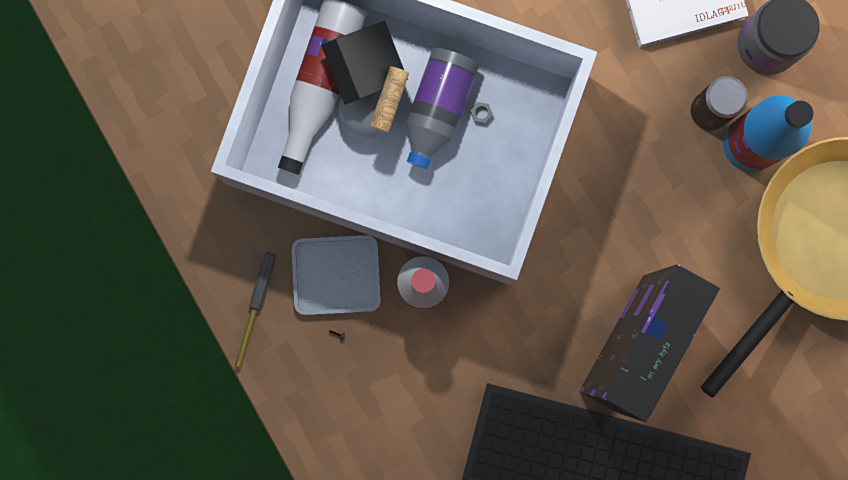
Depth estimate for the cylinder at pixel (389, 99), please.
Answer: 2.19 meters.
Can you measure the bottle at pixel (768, 133) to the screwdriver at pixel (257, 299)?
Answer: 0.69 meters.
Find the distance between the surface at (297, 406) and the camera.
Answer: 2.28 meters.
Find which of the surface at (467, 230) and the surface at (637, 407) lies farther from the camera.
Answer: The surface at (467, 230).
Tell me how far into the scene the screwdriver at pixel (257, 299) sits, measured from the camera.
Answer: 2.28 meters.
Compute the depth of the bottle at pixel (768, 133) in camera coordinates.
Answer: 2.09 meters.
Work out which of the surface at (701, 21) and the surface at (71, 343) is closer to the camera.
Answer: The surface at (701, 21).
